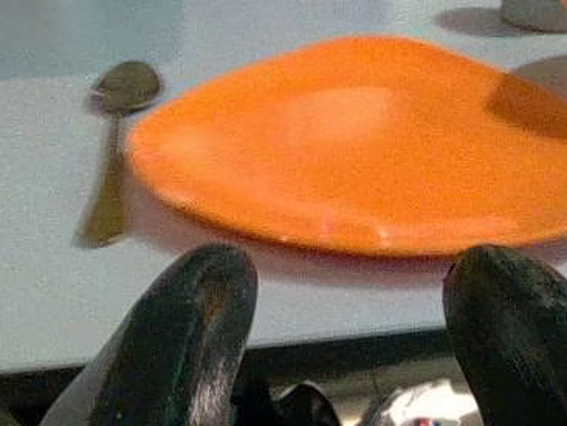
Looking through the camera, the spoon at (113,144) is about 33 centimetres away.
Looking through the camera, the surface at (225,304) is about 9 centimetres away.
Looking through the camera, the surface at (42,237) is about 26 centimetres away.
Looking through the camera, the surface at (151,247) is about 25 centimetres away.
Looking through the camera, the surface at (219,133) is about 31 centimetres away.
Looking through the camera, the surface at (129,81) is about 39 centimetres away.
